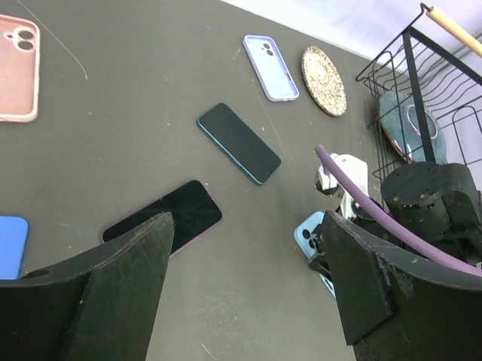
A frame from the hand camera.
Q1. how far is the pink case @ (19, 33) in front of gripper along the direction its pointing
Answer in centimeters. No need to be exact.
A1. 31 centimeters in the pointing direction.

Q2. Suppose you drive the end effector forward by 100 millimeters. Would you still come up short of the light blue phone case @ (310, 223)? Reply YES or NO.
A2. YES

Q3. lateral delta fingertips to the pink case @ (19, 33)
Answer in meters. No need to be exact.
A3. Estimate: 0.30 meters left.

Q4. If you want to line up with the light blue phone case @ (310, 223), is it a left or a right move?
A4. From what I can see, right.

